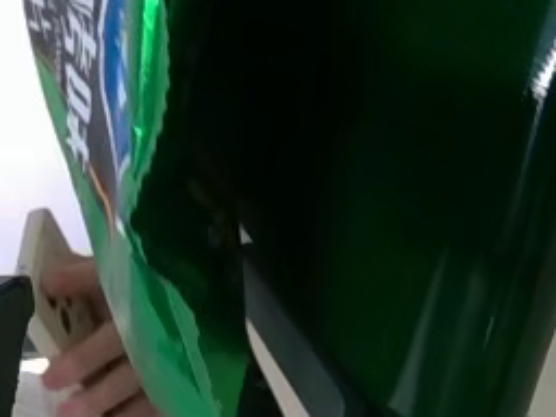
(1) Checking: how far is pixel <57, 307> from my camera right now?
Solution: 45.2 cm.
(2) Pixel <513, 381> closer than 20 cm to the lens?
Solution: Yep.
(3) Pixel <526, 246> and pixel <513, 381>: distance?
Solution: 2.0 cm.
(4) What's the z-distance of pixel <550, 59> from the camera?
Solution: 9.1 cm.
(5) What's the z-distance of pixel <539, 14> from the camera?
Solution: 9.0 cm.
